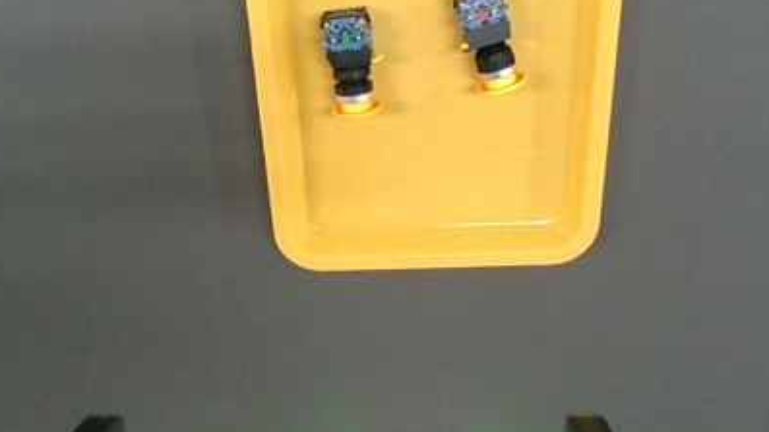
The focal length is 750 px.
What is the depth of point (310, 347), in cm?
70.2
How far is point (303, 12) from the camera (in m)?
0.56
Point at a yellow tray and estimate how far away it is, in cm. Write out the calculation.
Position in the image: (434, 51)
Edges: (251, 57), (617, 44)
Apparent span = √((617 - 251)² + (57 - 44)²) = 366 px
Real span ≈ 26.5 cm
Distance = focal length · real span / apparent span = 750 · 26.5 / 366 = 54.3 cm
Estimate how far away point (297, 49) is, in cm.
57.2
